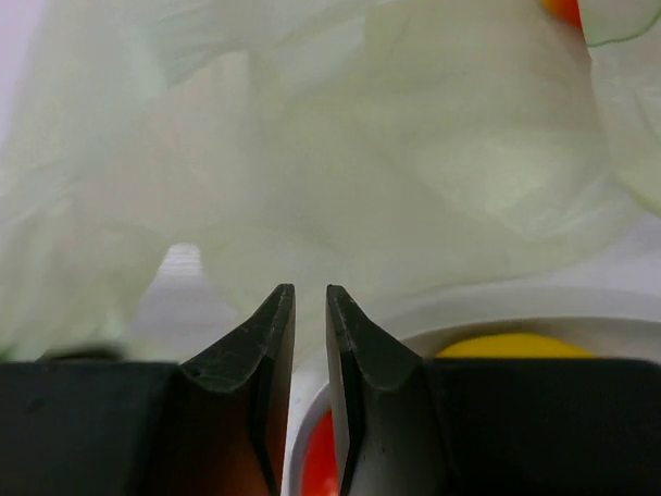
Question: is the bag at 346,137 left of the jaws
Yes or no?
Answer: No

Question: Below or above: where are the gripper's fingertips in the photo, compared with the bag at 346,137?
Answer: In the photo, the gripper's fingertips are below the bag at 346,137.

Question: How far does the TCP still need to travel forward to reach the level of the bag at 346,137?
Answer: It's 164 mm.

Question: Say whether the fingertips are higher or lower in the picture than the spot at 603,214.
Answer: In the picture, the fingertips appear lower than the spot at 603,214.

